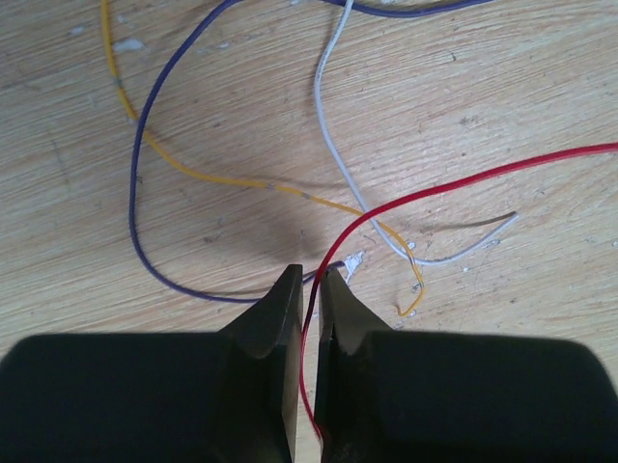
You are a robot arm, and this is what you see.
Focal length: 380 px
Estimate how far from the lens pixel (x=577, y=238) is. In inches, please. 6.8 in
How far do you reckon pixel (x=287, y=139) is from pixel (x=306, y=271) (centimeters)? 5.9 cm
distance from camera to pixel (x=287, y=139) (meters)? 0.130 m
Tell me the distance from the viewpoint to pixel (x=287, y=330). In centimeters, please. 9.3 cm
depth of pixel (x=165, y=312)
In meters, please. 0.165 m
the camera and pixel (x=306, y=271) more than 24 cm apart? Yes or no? no
